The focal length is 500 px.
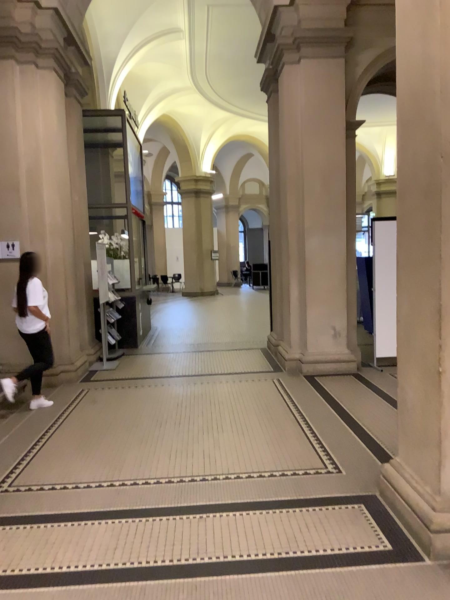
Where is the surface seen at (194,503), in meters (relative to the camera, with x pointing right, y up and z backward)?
(-0.20, -1.29, -3.13)

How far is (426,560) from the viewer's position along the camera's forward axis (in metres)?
2.49

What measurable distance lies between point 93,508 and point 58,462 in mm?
862

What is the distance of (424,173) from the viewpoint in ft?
8.50

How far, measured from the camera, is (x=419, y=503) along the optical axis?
8.68ft

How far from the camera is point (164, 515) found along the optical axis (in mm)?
3010

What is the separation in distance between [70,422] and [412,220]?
11.7 feet

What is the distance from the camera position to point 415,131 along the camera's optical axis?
101 inches

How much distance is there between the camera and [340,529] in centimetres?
279

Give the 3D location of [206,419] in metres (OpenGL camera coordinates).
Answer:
(-0.18, -1.14, -4.68)

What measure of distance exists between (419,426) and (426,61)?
74.4 inches

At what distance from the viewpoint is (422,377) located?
2.72 metres

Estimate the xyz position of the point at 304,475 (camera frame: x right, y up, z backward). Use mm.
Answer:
(549, -1238, -3477)

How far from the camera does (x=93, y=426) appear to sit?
4.58 metres

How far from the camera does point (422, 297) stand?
2693 millimetres

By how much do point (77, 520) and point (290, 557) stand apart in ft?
4.24

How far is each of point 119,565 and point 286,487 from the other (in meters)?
1.22
